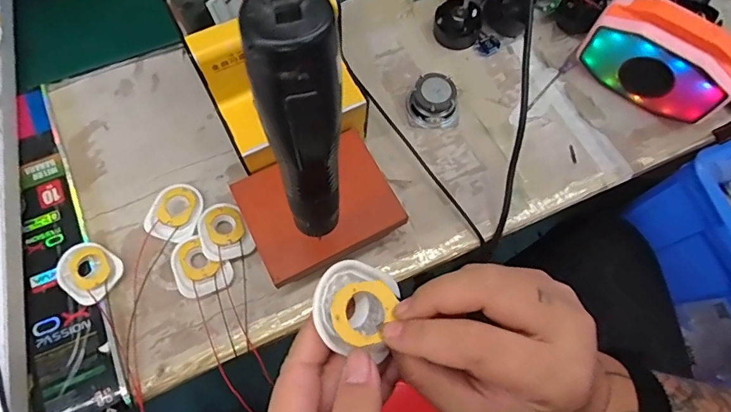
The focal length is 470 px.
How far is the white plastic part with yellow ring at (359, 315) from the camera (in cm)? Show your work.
Endpoints: (362, 262), (344, 356)
Physical span ≈ 5.0 cm
Span in the image = √((362 − 344)² + (356 − 262)²) = 96 px
Depth = focal length × physical span ÷ span in the image = 470 × 5.0 ÷ 96 = 24.5 cm
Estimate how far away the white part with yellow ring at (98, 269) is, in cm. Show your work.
Endpoints: (107, 249), (68, 294)
Physical span ≈ 5.6 cm
Span in the image = √((107 − 68)² + (294 − 249)²) = 60 px
Depth = focal length × physical span ÷ span in the image = 470 × 5.6 ÷ 60 = 43.9 cm
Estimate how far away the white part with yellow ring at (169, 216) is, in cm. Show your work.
Endpoints: (185, 183), (163, 240)
Physical span ≈ 6.0 cm
Span in the image = √((185 − 163)² + (240 − 183)²) = 61 px
Depth = focal length × physical span ÷ span in the image = 470 × 6.0 ÷ 61 = 46.2 cm
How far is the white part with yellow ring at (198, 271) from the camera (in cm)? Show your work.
Endpoints: (189, 238), (212, 293)
Physical span ≈ 5.5 cm
Span in the image = √((212 − 189)² + (293 − 238)²) = 60 px
Depth = focal length × physical span ÷ span in the image = 470 × 5.5 ÷ 60 = 43.1 cm
